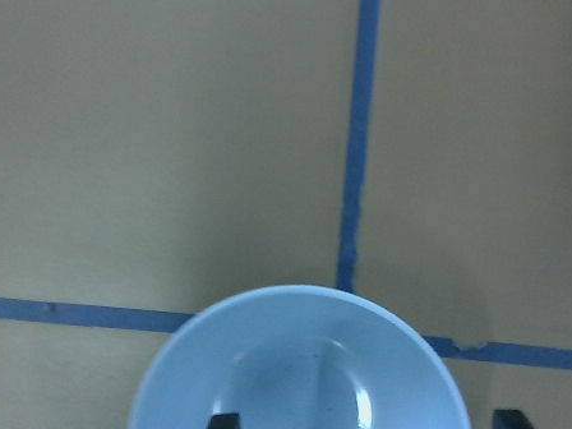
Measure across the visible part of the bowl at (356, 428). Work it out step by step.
Real size ≈ 12.9 cm
Opposite edges: (133, 407), (465, 407)
Size in pixels = 465 - 133 = 332 px
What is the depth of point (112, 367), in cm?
28.2
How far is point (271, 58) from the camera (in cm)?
27.8
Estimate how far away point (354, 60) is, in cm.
27.9
